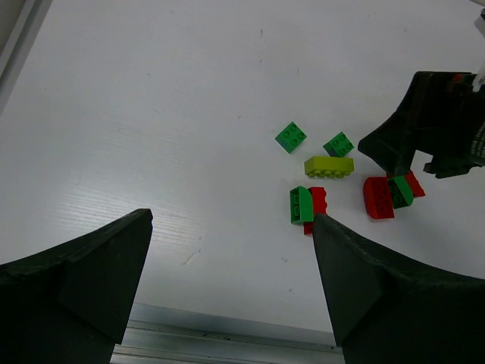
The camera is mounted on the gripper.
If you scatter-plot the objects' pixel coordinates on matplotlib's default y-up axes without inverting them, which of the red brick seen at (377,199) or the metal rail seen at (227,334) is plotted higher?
the metal rail
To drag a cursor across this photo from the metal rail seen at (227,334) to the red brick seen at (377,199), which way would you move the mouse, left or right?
right
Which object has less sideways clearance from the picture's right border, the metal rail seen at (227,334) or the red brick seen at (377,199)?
the red brick
